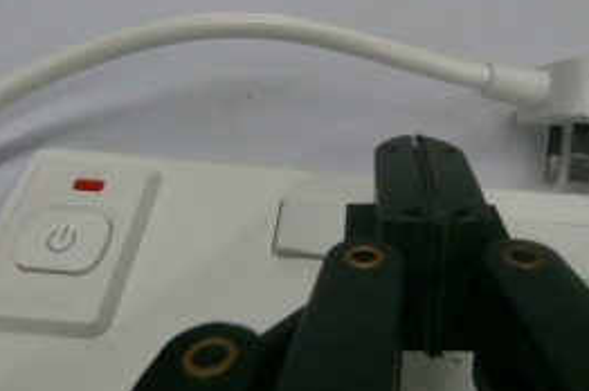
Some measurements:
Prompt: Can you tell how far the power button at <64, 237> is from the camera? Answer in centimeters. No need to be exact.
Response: About 10 centimeters

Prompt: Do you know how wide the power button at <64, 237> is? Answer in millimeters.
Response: About 18 millimeters

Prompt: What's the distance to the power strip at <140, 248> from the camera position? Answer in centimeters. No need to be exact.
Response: About 10 centimeters

